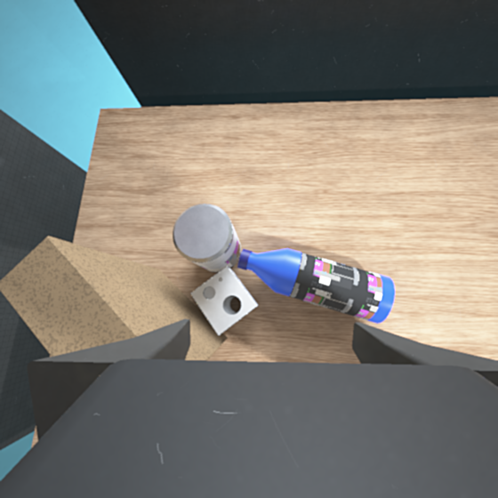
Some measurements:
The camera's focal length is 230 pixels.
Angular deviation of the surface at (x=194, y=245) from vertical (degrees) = 90
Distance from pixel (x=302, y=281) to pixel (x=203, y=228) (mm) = 144
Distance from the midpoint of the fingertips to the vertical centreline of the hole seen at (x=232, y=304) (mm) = 46
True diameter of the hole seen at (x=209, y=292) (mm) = 17
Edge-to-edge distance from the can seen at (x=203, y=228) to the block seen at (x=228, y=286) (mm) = 6
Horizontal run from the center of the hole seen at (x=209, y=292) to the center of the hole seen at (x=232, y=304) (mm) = 34
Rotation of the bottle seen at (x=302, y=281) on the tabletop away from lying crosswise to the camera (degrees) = 17
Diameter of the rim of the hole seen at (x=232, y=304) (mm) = 25
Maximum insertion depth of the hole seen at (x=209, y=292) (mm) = 6
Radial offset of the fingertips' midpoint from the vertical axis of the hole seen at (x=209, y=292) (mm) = 80
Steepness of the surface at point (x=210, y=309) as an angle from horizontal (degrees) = 0
